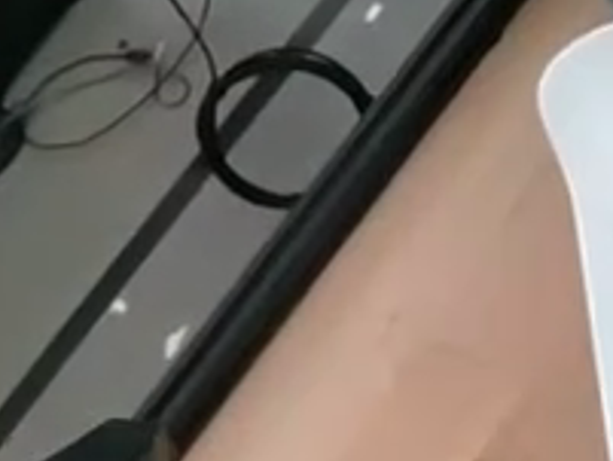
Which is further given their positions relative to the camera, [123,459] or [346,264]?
[346,264]

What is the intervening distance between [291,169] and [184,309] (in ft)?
0.97

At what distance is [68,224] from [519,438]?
5.596 feet

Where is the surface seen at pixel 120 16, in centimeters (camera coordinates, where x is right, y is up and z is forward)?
(-42.5, 48.7, 227.5)

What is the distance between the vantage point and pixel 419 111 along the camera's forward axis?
43.4cm

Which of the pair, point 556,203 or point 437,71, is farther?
point 437,71

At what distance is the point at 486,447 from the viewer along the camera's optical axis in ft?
1.12

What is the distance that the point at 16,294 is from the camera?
191.7 cm

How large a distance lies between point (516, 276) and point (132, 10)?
2.02 metres

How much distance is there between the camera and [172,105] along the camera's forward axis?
6.515ft

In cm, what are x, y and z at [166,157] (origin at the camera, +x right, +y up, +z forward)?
(-26.9, 14.0, 190.5)

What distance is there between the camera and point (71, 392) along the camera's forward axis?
1.69 meters

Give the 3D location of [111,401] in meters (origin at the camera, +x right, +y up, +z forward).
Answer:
(-0.323, -0.283, 1.630)

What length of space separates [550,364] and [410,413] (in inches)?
2.15

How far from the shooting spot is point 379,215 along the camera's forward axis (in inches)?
16.71

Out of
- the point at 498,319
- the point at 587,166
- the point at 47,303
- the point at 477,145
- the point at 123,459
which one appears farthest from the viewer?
the point at 47,303

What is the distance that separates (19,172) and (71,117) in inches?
6.43

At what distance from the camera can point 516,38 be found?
1.444 ft

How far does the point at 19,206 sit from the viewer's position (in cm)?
207.3

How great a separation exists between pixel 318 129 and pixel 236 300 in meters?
1.25

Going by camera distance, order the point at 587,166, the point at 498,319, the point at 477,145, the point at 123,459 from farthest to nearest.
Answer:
1. the point at 477,145
2. the point at 498,319
3. the point at 587,166
4. the point at 123,459

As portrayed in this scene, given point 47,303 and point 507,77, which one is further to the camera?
point 47,303

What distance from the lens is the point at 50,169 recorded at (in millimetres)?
2090
